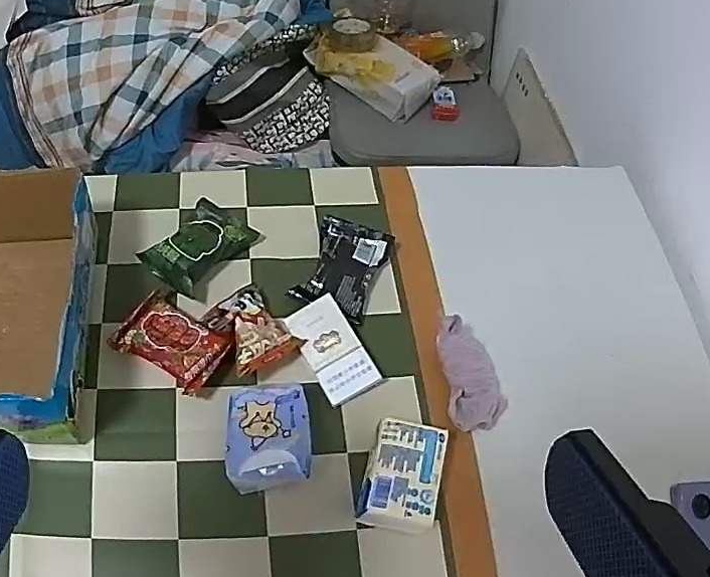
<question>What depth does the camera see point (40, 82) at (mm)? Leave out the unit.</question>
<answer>1056</answer>
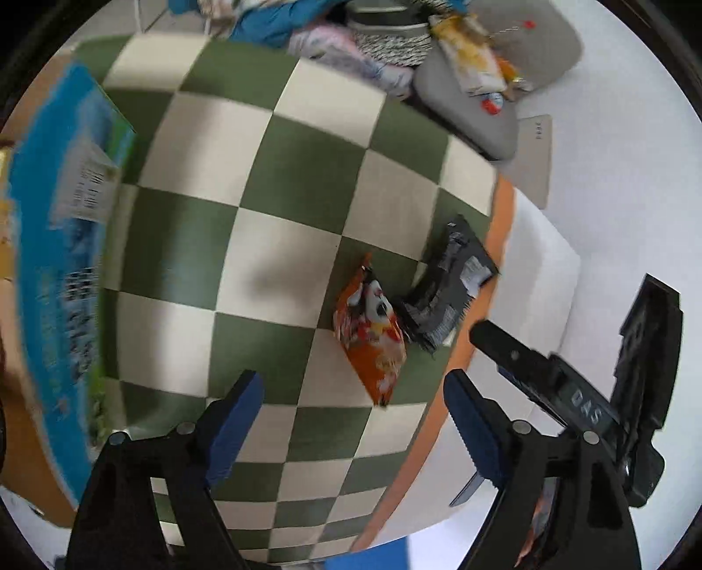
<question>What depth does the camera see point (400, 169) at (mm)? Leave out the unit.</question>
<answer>188</answer>
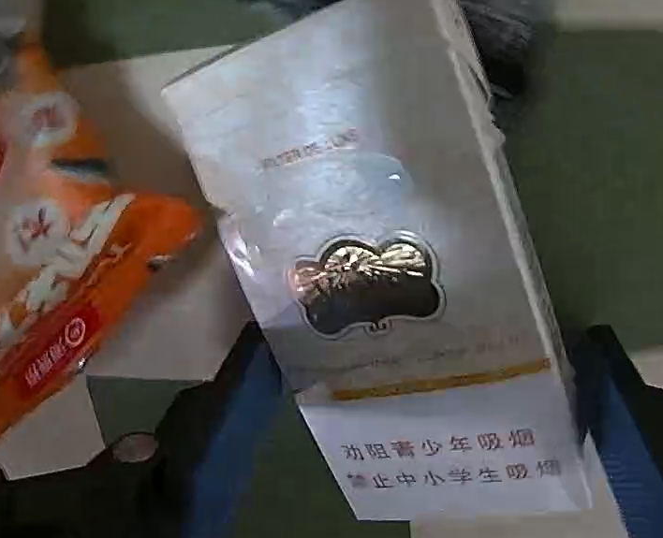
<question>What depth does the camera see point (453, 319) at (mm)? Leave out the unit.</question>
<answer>104</answer>
